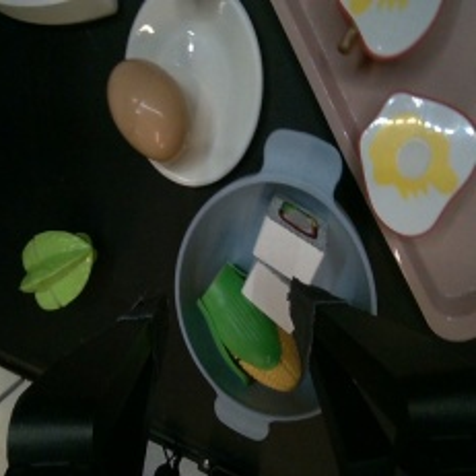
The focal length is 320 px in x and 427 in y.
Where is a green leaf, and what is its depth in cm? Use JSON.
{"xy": [52, 264], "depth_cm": 29.5}
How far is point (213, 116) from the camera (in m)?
0.23
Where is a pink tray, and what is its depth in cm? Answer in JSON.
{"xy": [433, 258], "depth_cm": 21.1}
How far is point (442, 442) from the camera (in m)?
0.07
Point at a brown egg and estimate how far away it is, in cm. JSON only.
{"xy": [147, 108], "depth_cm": 21.2}
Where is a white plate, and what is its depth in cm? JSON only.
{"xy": [223, 83], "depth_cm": 22.7}
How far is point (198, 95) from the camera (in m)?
0.24
